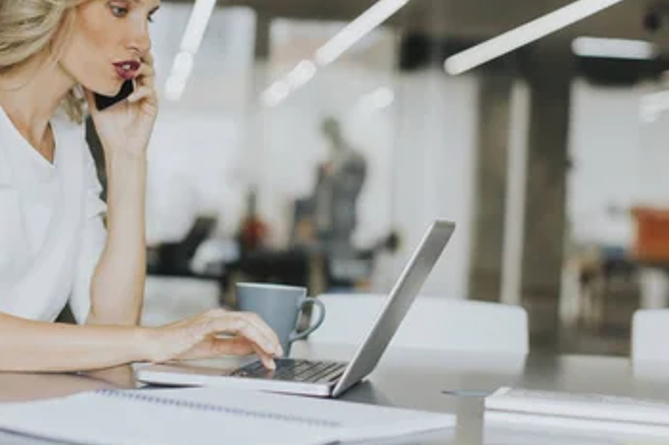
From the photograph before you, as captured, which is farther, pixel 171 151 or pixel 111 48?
pixel 171 151

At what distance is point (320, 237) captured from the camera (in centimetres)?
450

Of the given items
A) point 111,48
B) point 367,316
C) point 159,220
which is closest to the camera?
point 111,48

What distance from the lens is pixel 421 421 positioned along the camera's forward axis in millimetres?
1137

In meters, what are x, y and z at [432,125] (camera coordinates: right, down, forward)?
(0.34, -0.34, 4.56)

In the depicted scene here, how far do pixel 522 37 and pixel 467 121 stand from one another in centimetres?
37

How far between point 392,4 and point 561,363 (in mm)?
2645

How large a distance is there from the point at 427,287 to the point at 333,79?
817 millimetres

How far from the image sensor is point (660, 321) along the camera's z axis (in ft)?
8.72

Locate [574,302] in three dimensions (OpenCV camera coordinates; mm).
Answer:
(867, 289, 4786)

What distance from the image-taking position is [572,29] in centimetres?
469

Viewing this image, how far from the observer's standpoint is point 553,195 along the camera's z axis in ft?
15.5

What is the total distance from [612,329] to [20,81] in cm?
337

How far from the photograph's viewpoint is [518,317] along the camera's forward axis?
8.68 ft

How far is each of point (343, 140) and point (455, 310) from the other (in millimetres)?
1937

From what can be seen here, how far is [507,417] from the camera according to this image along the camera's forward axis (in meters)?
1.23

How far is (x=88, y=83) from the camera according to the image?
1931mm

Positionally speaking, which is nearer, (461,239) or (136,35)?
(136,35)

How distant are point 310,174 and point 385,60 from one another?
481mm

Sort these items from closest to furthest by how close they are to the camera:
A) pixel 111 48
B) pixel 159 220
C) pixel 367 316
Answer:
pixel 111 48 → pixel 367 316 → pixel 159 220

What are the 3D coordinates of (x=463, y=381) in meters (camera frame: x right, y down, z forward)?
(0.16, 0.20, 1.66)

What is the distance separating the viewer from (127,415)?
3.33 ft
